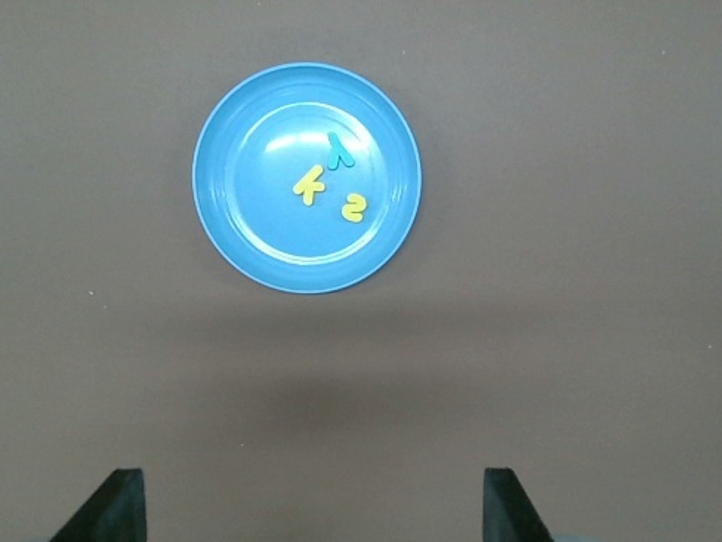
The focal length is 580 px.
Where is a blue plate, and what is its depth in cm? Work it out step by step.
Position in the image: (253, 221)
Endpoints: (193, 179), (422, 179)
Size in pixels = 422 - 193 = 229 px
Physical size ≈ 19.9 cm
Depth = focal length * physical size / size in pixels = 580 * 19.9 / 229 = 50.4 cm
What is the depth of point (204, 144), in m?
0.49
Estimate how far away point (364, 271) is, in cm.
51.3
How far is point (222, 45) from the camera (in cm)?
50.5
